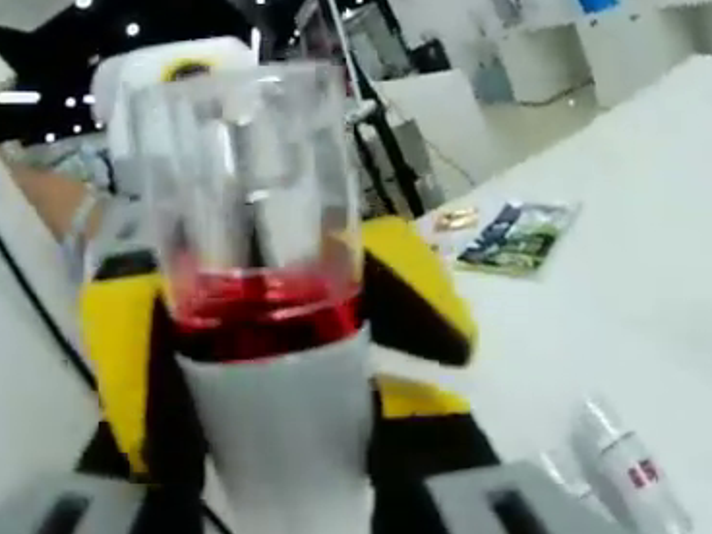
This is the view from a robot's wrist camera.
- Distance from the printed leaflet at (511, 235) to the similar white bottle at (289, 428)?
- Approx. 18.2 in
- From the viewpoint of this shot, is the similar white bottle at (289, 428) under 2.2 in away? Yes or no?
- No
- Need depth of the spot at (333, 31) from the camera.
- Approx. 24.5 in
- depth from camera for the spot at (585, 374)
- Approx. 10.7 in
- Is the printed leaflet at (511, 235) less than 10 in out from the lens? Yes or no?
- No
